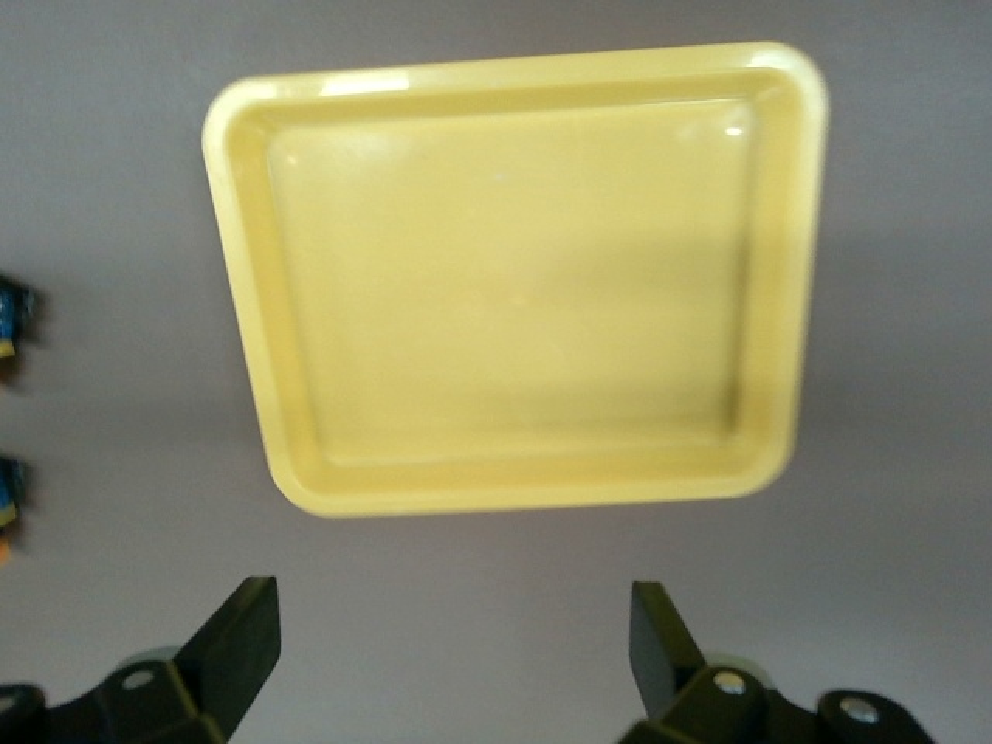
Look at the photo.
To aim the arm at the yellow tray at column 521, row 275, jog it 2.6 cm to the right and 9.6 cm up.
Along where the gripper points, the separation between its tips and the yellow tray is 22.0 cm.
